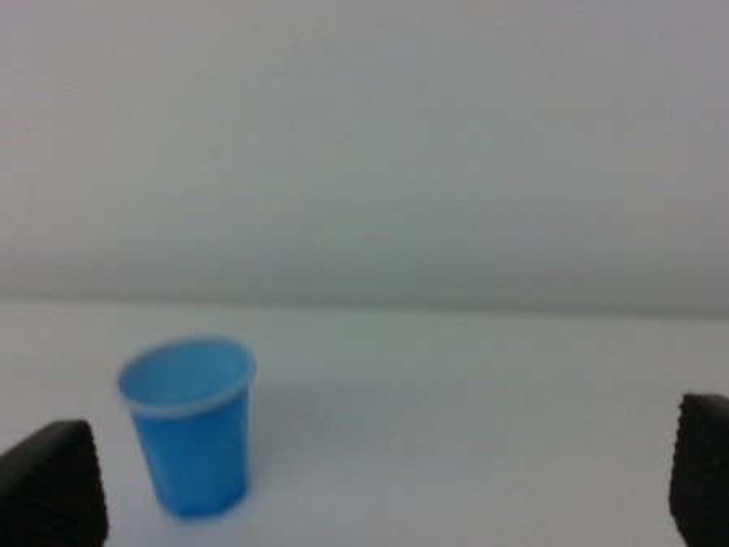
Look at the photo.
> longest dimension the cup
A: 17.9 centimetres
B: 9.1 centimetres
B
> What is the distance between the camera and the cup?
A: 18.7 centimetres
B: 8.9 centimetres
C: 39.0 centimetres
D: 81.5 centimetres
C
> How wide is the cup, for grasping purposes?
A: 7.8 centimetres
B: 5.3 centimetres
B
